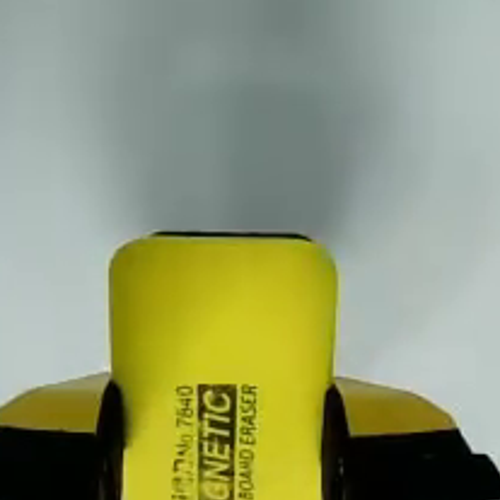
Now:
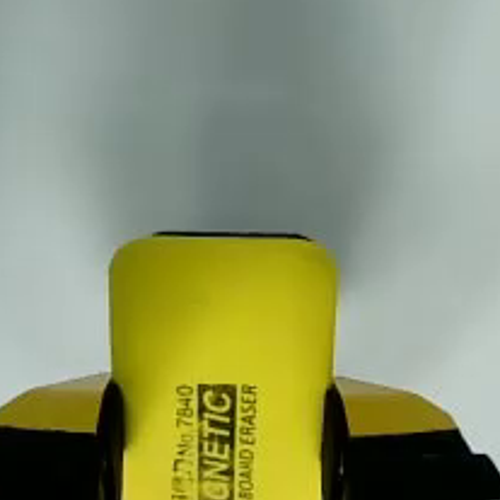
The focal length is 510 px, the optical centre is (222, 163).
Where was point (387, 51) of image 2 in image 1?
[371, 150]
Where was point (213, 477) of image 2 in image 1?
moved
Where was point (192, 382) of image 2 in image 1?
moved
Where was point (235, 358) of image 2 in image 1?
moved
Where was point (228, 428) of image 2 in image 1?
moved
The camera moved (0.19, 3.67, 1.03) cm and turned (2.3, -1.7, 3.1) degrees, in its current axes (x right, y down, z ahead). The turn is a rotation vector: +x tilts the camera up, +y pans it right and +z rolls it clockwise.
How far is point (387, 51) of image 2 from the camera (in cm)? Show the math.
Same point in image 1: (371, 150)
Lens distortion: too large to triangulate
Depth by eye ≈ 16.1 cm
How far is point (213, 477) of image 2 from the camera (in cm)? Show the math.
Same point in image 1: it moved, so can't triangulate
Depth by eye ≈ 9.1 cm
